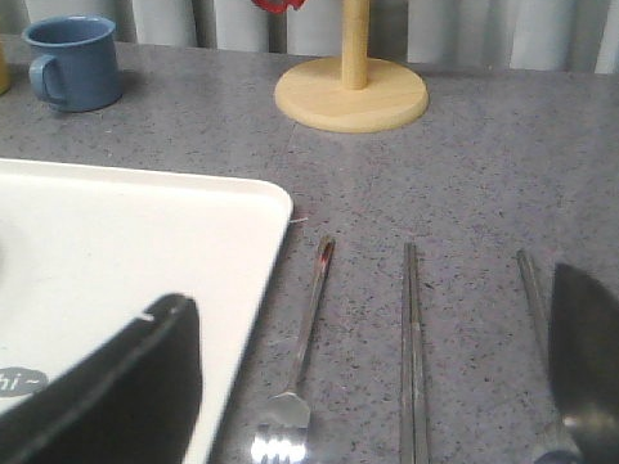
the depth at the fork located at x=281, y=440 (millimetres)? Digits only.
300
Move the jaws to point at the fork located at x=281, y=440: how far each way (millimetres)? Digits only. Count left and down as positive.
(44, 157)
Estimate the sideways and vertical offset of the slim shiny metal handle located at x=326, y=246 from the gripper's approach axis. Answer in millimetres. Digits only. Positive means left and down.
(32, 130)
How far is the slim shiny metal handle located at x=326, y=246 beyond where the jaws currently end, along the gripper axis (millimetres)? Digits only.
278
